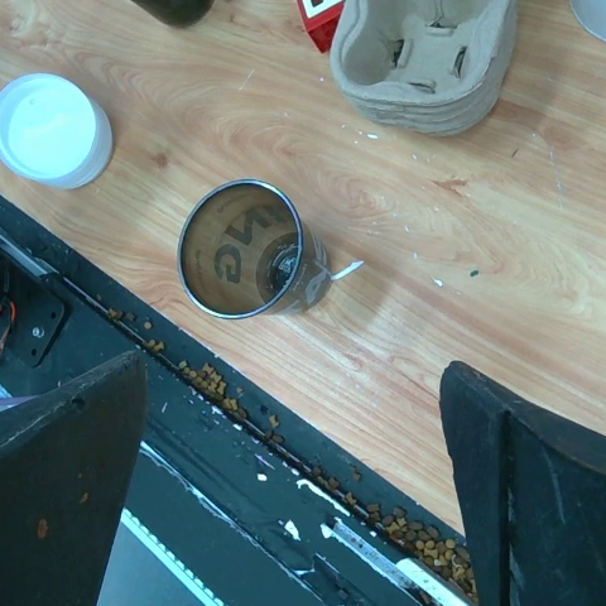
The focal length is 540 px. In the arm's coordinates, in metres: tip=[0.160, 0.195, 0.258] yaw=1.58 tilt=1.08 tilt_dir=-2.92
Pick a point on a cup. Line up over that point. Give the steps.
Cup: at (254, 270)
Going straight down, the gripper lands at: (437, 380)
Error right in the picture ≈ -0.130 m
Error up in the picture ≈ 0.083 m
Picture right, in the arm's axes = (cos(yaw), sin(yaw)) = (cos(1.58), sin(1.58)) = (-0.009, 1.000)
Picture up, in the arm's axes = (-sin(yaw), cos(yaw)) = (-1.000, -0.009)
Move = error right * picture right + error up * picture up = -0.130 * (-0.009, 1.000) + 0.083 * (-1.000, -0.009) = (-0.082, -0.131) m
Target = tip + move = (0.160, 0.195) + (-0.082, -0.131) = (0.078, 0.064) m
Distance to move = sqrt((-0.082)^2 + (-0.131)^2) = 0.155 m
Lined up before the move (within 0.02 m)? 0.155 >= 0.02, so no
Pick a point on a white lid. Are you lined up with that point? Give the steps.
White lid: at (42, 116)
Going straight down, the gripper lands at: (437, 380)
Error right in the picture ≈ -0.330 m
Error up in the picture ≈ 0.235 m
Picture right, in the arm's axes = (cos(yaw), sin(yaw)) = (cos(1.58), sin(1.58)) = (-0.009, 1.000)
Picture up, in the arm's axes = (-sin(yaw), cos(yaw)) = (-1.000, -0.009)
Move = error right * picture right + error up * picture up = -0.330 * (-0.009, 1.000) + 0.235 * (-1.000, -0.009) = (-0.232, -0.332) m
Target = tip + move = (0.160, 0.195) + (-0.232, -0.332) = (-0.072, -0.137) m
Distance to move = sqrt((-0.232)^2 + (-0.332)^2) = 0.405 m
Lined up (within 0.02 m)? 0.405 >= 0.02, so no
